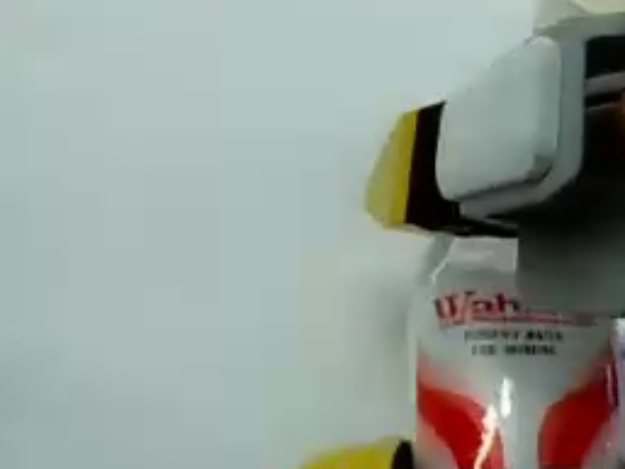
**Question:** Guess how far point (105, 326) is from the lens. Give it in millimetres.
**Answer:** 180 millimetres

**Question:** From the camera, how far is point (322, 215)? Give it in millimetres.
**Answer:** 195 millimetres

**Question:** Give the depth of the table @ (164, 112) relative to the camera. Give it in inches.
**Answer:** 9.3 inches

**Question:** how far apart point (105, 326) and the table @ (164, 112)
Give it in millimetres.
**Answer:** 104 millimetres

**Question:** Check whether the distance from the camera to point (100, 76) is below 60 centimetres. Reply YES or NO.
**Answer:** YES

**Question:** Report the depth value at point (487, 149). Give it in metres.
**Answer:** 0.065 metres

